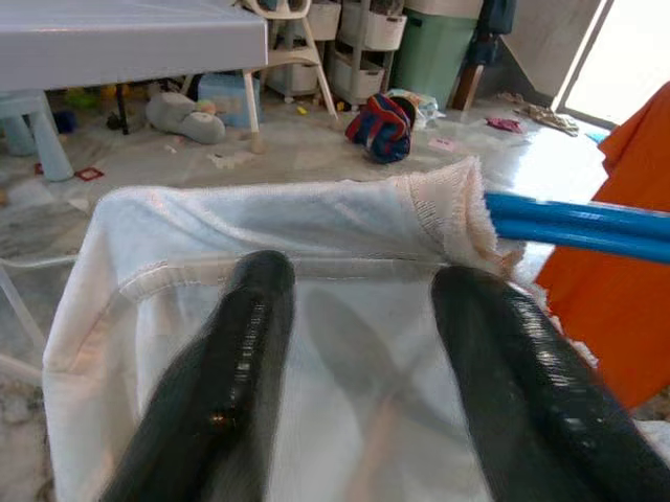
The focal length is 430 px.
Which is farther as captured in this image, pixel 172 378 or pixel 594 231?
pixel 594 231

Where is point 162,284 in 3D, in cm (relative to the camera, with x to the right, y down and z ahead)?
(-5.7, 1.1, 13.6)

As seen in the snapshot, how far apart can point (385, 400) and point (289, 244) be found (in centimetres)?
6.0

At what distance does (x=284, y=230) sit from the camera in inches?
4.41

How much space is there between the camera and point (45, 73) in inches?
13.11

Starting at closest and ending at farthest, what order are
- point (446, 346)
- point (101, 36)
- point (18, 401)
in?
1. point (446, 346)
2. point (101, 36)
3. point (18, 401)

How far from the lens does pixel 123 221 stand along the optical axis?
0.132 metres

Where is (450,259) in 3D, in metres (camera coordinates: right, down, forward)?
(0.025, 0.002, 0.095)

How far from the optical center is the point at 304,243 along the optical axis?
0.371ft

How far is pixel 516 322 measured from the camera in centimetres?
7.0

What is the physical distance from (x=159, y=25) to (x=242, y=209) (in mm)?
361

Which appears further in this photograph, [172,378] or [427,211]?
[427,211]

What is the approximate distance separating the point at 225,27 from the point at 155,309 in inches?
15.36

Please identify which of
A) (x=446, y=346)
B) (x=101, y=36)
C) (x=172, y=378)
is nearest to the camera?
(x=172, y=378)

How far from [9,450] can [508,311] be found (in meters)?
1.055

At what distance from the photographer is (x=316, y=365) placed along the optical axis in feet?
0.445

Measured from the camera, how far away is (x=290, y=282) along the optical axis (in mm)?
91

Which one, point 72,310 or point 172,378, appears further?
point 72,310

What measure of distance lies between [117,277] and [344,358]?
80 millimetres

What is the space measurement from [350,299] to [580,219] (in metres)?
0.064

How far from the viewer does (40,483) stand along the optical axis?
2.551 ft

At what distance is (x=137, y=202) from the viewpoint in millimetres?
127

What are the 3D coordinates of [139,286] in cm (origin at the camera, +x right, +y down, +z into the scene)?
(-6.6, 1.2, 13.9)
